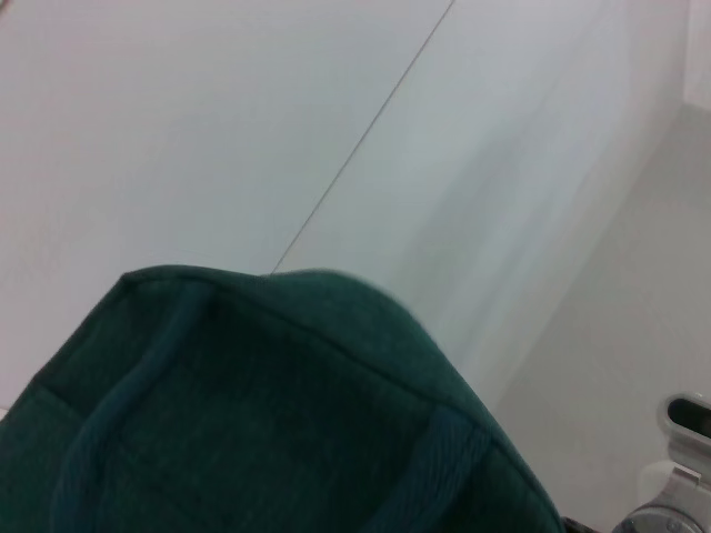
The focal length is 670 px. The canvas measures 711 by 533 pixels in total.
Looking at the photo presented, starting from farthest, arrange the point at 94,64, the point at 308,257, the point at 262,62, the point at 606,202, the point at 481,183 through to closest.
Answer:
the point at 606,202
the point at 481,183
the point at 308,257
the point at 262,62
the point at 94,64

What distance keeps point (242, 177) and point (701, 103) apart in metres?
1.386

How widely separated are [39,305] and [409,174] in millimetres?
461

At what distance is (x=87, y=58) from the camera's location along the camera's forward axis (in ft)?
1.479

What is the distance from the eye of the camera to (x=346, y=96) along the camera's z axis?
2.189 feet

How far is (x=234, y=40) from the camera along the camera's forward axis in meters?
0.536

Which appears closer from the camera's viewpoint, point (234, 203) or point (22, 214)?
point (22, 214)

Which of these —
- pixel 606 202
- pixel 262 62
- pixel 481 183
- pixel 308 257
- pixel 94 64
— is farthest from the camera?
pixel 606 202

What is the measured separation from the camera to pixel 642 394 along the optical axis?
1.445 m

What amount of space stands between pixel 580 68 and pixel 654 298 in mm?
654

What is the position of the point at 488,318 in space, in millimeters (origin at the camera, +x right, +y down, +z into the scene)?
(259, 90, 1249)

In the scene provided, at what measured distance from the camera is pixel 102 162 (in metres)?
0.494

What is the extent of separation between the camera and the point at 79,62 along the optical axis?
448 millimetres

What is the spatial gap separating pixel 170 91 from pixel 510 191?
68.4 cm

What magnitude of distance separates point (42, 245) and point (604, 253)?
1.349 metres

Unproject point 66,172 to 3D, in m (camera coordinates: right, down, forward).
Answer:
(-0.196, -0.067, 0.475)

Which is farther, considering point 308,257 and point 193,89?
point 308,257

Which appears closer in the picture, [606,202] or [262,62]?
[262,62]

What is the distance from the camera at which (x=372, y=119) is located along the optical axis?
719mm

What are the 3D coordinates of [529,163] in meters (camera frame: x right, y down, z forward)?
(0.289, -0.168, 1.082)

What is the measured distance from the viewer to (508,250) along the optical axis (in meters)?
1.175

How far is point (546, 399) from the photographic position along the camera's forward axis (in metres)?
1.500

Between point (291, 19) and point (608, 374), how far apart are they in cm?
118.1
